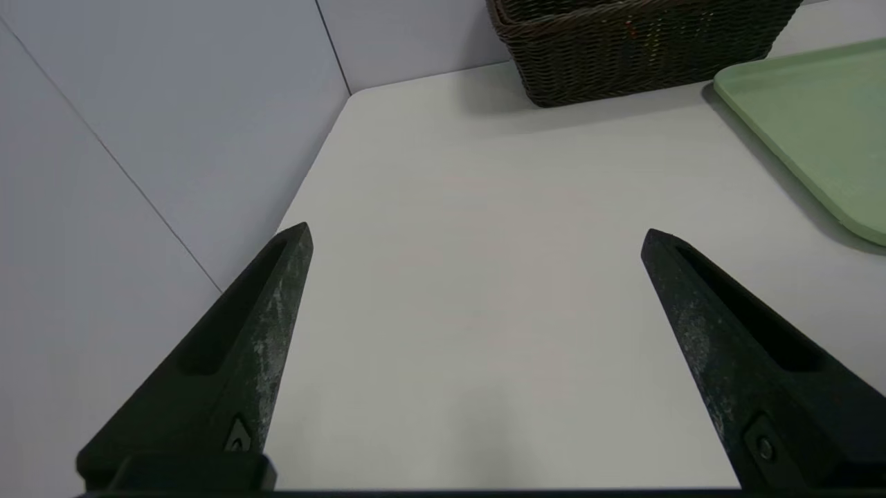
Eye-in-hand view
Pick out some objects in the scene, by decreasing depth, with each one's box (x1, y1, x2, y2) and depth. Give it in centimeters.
1. brown wicker basket: [487, 0, 802, 107]; 42.2 cm
2. green tray: [714, 39, 886, 246]; 36.7 cm

